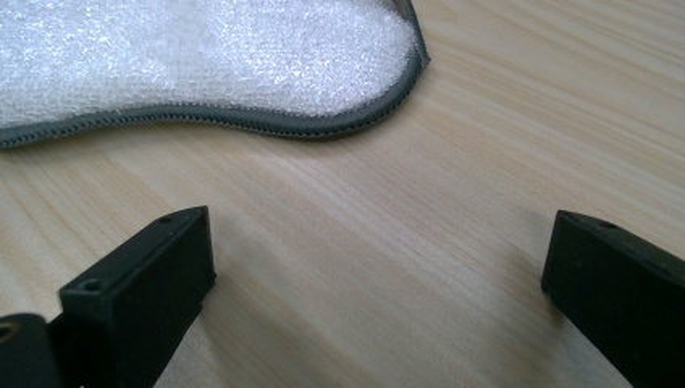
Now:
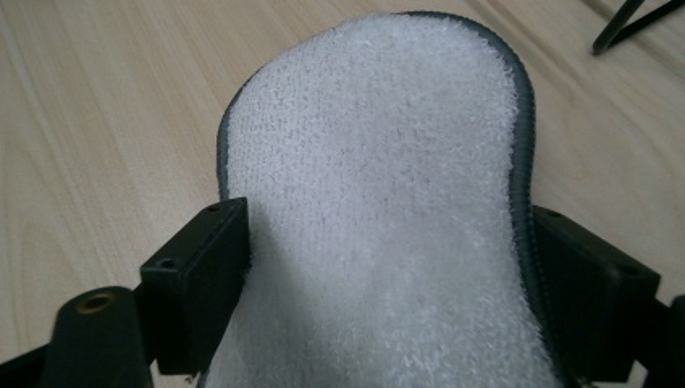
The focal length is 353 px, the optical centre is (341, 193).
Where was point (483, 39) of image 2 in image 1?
out of view
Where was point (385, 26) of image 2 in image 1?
out of view
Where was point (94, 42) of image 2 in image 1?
out of view
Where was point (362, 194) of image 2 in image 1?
out of view
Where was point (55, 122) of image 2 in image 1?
out of view
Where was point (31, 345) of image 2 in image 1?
out of view
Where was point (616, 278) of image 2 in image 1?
on the gripper
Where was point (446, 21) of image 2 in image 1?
out of view
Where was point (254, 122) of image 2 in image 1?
out of view
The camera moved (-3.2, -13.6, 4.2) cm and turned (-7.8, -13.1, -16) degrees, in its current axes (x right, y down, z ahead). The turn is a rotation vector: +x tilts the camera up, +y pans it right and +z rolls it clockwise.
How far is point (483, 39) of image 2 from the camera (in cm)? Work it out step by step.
Match in image 1: out of view, so can't triangulate
Depth ≈ 9.6 cm
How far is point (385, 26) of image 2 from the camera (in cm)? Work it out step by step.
Match in image 1: out of view, so can't triangulate
Depth ≈ 10.4 cm
